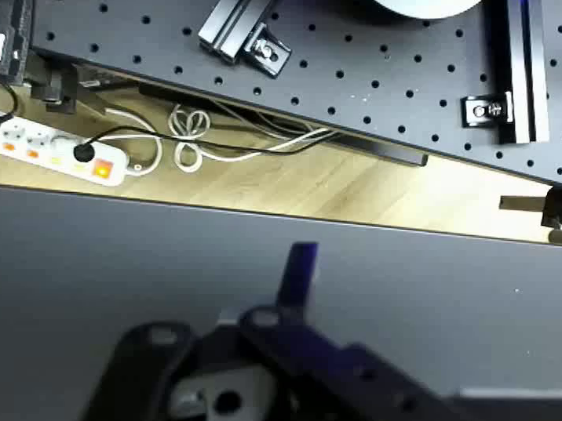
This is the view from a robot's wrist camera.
Please tell me the depth of the point at <235, 223> as seen from the camera.
(A) 0.31 m
(B) 0.47 m
-> B
How far is the point at <100, 96> to the point at <327, 285>?
(A) 1.25 m
(B) 0.83 m
-> B
For the point at <327, 285> and the point at <88, 98>, which is farther from the camera?
(A) the point at <327, 285>
(B) the point at <88, 98>
-> B
From the camera, how far is the point at <485, 324>?
(A) 0.49 m
(B) 0.05 m
(C) 0.23 m
(D) 0.11 m
-> A
Compute the depth of the point at <214, 151> in camera coordinates.
(A) 2.24 m
(B) 1.21 m
(C) 0.65 m
-> B
Need depth of the point at <457, 21> from the camera.
(A) 0.45 m
(B) 0.22 m
-> A
What is the distance between the point at <214, 151> and the point at <235, 223>, measured point to point?
(A) 0.23 m
(B) 0.51 m
(C) 0.35 m
(D) 0.76 m
-> D
the depth at the point at <100, 96>?
(A) 5.18 m
(B) 1.16 m
(C) 2.45 m
(D) 10.94 m
-> B
